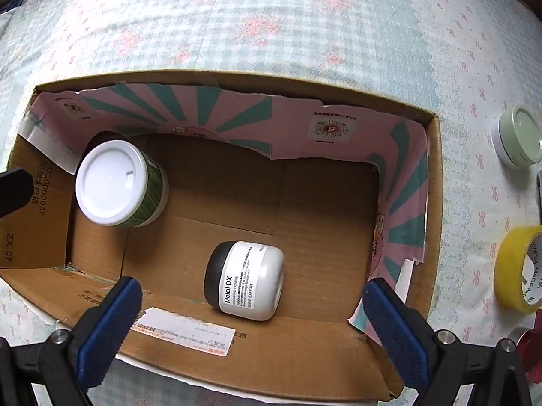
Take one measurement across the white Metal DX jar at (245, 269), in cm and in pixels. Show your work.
Actual size ≈ 5.2 cm
Opposite edges: (236, 316), (251, 242)
Size in the image = √((251 - 236)² + (316 - 242)²) = 76 px
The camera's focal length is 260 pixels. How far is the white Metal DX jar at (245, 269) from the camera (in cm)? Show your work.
Distance from the camera = focal length · actual size / size in the image = 260 · 5.2 / 76 = 17.8 cm
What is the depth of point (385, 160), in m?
0.181
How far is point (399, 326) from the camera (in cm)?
7.6
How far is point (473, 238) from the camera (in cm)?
19.1
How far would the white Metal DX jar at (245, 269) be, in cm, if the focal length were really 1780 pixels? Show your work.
Distance from the camera = focal length · actual size / size in the image = 1780 · 5.2 / 76 = 121.8 cm
